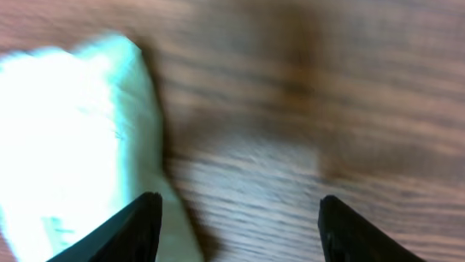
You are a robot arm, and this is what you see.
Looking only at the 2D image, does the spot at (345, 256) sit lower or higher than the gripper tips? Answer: Lower
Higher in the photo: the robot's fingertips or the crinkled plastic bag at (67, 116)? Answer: The crinkled plastic bag at (67, 116)
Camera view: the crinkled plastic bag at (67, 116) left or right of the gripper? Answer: Left
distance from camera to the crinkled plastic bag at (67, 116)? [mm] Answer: About 105 mm
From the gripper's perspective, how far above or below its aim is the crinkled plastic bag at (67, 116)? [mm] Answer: 24 mm up
